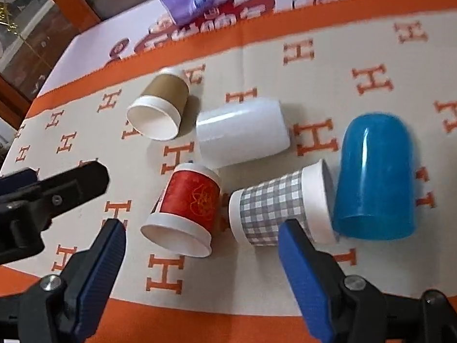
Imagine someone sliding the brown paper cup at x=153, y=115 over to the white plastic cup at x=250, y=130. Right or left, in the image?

Right.

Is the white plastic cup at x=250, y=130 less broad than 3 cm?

No.

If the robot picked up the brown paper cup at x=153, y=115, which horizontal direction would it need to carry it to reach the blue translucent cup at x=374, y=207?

Right.

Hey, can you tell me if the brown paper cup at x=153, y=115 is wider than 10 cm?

No.

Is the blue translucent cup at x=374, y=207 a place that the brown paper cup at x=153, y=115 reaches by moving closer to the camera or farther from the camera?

Closer.

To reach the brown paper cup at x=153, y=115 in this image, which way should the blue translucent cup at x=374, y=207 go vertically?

Up.

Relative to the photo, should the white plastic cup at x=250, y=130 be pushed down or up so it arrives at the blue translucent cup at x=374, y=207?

Down.

